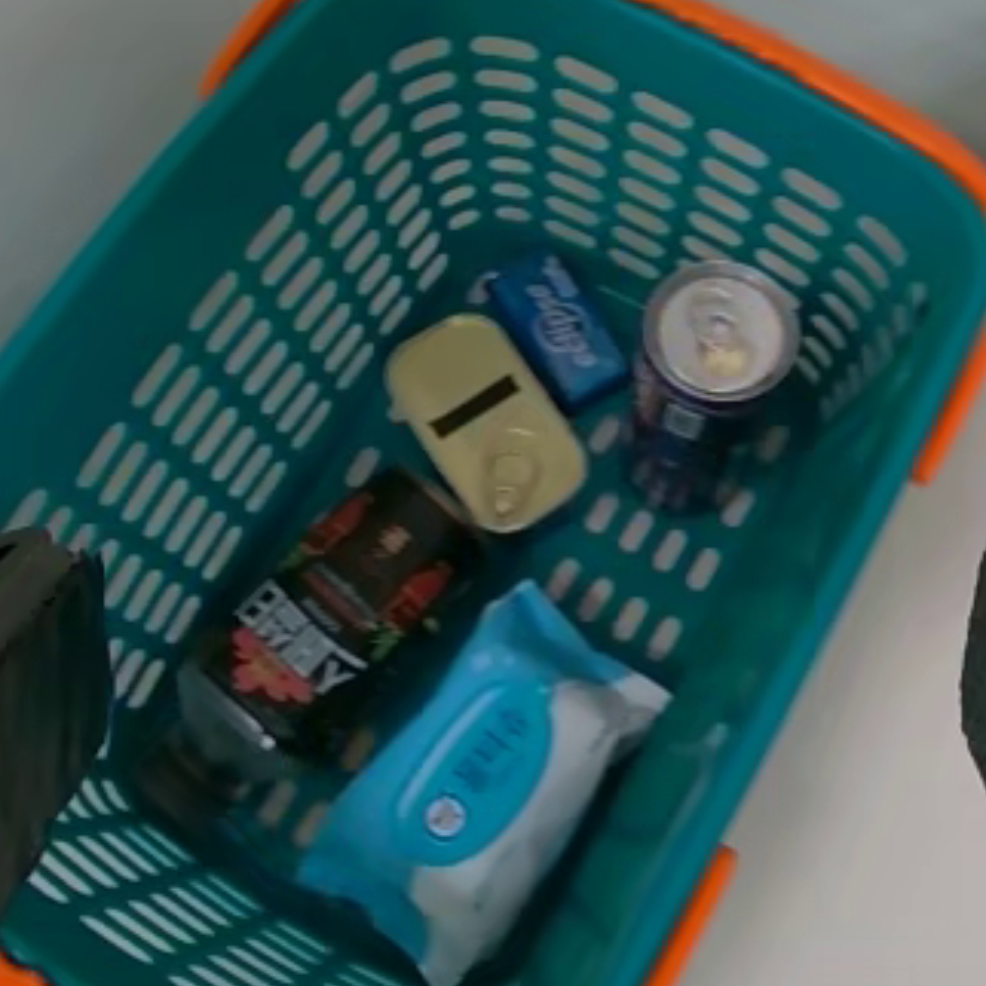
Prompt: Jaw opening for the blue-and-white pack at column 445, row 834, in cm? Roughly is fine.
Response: 8 cm

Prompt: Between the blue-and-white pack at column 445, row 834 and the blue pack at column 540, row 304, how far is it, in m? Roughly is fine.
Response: 0.25 m

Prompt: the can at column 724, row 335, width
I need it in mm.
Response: 47 mm

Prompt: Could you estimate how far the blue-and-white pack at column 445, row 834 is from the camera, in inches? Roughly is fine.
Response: 18 in

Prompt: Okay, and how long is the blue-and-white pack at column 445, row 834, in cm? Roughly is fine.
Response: 14 cm

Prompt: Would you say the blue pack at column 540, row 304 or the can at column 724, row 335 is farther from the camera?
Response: the blue pack

